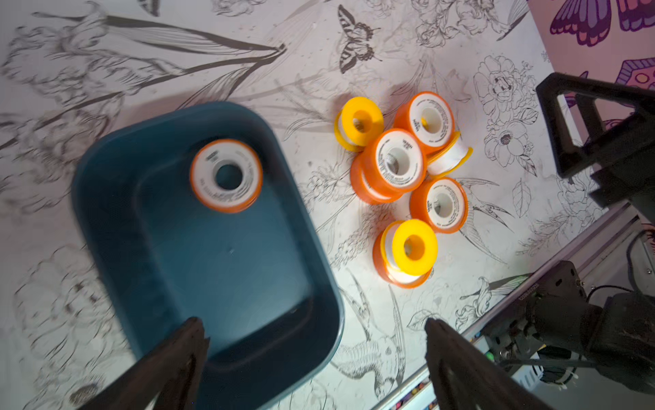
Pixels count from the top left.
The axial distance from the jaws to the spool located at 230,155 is 0.170 m.
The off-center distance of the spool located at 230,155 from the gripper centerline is 0.089 m to the left.
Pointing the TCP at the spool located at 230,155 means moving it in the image up.
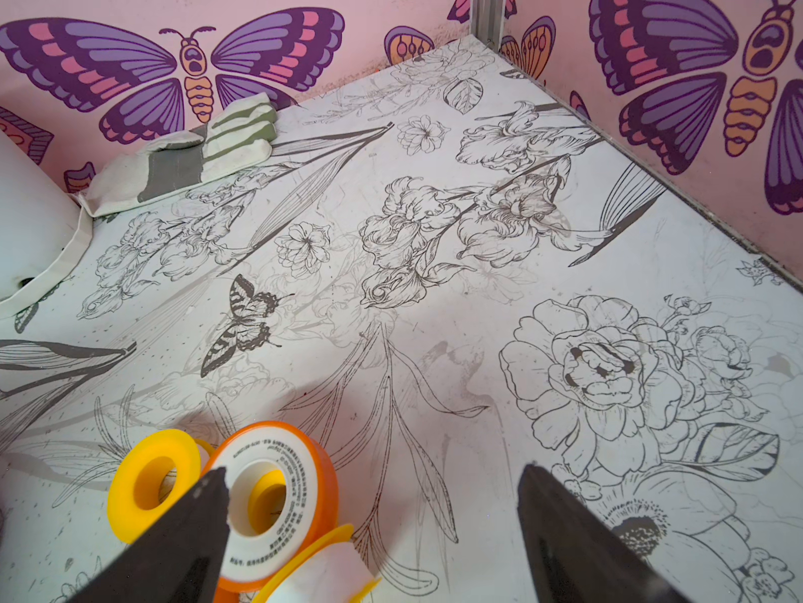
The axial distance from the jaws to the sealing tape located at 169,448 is 0.088 m.
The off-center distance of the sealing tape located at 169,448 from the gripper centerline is 0.131 m to the left.
